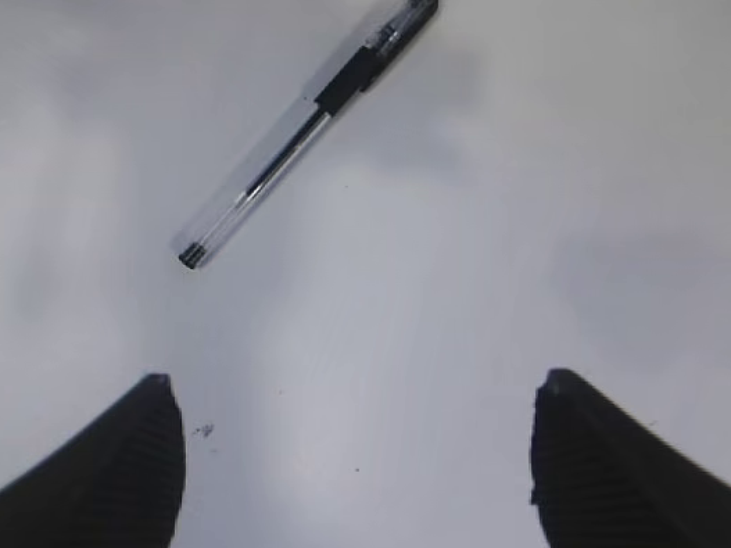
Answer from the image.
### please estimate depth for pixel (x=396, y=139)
around 28 cm

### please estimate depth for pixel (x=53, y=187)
around 27 cm

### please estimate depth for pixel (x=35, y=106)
around 26 cm

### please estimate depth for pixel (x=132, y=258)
around 27 cm

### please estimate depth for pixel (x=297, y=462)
around 29 cm

